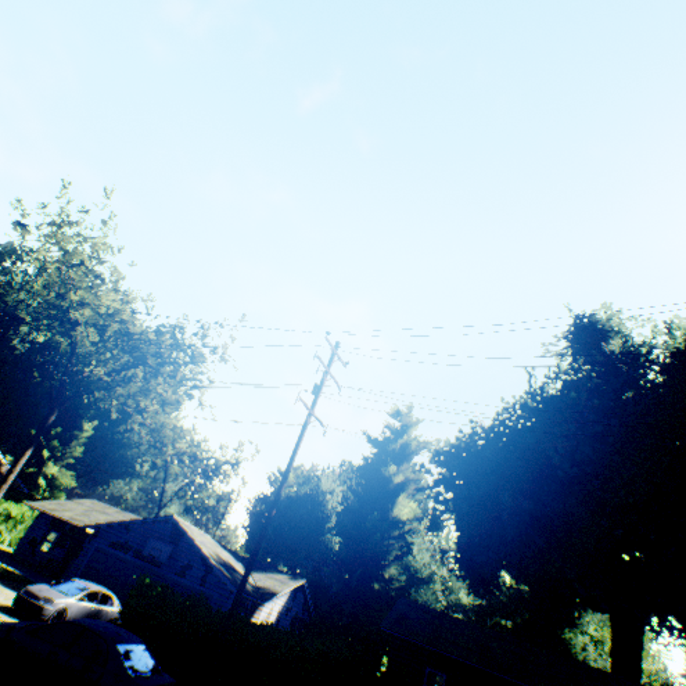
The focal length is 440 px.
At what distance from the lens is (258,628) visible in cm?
1517

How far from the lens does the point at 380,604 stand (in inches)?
1432

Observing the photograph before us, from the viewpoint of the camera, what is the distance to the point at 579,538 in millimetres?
28098

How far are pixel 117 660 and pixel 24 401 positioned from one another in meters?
61.2

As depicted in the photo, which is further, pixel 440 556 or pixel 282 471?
pixel 440 556

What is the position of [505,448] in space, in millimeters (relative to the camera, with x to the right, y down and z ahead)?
(12369, 7940, 34774)

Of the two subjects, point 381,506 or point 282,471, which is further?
point 282,471

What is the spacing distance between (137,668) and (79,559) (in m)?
20.7

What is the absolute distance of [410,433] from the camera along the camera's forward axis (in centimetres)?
4698

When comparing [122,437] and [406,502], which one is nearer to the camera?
[406,502]

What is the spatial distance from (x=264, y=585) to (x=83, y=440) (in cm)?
4460

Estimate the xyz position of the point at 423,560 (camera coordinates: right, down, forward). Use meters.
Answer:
(11.82, 31.97, 68.20)

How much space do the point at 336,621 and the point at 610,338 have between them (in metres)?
31.2

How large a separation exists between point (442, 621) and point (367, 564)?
1149cm

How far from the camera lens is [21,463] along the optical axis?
35.9 metres

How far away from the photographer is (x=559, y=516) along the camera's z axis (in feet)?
99.4

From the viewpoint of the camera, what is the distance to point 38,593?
17.7m

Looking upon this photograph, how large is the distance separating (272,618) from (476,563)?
17.2m

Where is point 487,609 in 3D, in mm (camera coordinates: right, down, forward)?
(20166, 37118, 65309)

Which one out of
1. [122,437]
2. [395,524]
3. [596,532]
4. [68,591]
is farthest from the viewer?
[122,437]

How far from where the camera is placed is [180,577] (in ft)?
83.7

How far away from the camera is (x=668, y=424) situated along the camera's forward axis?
83.9 feet

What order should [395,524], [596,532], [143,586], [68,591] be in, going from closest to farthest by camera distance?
[143,586] < [68,591] < [596,532] < [395,524]
